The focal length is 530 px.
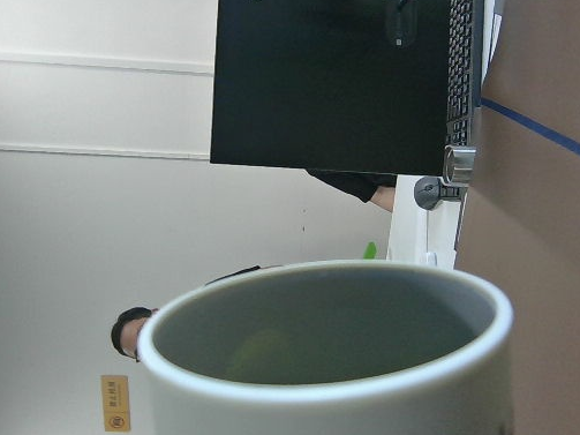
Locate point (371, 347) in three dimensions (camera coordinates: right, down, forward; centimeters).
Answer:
(2.0, 3.2, 13.3)

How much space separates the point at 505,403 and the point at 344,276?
0.047 metres

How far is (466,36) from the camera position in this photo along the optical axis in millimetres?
930

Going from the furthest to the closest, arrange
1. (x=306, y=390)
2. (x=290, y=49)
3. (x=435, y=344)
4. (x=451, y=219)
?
(x=451, y=219) > (x=290, y=49) > (x=435, y=344) > (x=306, y=390)

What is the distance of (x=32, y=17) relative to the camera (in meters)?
2.433

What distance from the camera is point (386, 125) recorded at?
0.714 m

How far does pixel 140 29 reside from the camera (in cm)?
247.3

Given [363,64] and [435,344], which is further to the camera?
[363,64]

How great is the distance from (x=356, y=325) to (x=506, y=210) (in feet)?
1.738

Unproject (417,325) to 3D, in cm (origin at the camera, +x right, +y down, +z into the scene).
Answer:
(3.0, 2.5, 12.4)

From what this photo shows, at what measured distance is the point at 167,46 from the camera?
2.500 m

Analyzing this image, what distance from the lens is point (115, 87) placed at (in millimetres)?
2539

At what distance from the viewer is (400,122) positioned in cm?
71.6

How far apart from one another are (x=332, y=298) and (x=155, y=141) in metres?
2.598

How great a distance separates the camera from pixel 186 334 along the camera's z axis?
11.4 cm

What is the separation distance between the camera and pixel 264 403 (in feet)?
0.242

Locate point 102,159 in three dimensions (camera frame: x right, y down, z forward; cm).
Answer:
(-93.0, -28.6, 263.3)

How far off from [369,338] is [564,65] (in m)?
0.474

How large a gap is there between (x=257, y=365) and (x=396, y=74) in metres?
0.638

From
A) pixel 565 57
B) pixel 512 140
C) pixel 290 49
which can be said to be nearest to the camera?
pixel 565 57

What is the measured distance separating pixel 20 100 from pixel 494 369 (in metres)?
2.830

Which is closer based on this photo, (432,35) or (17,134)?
(432,35)
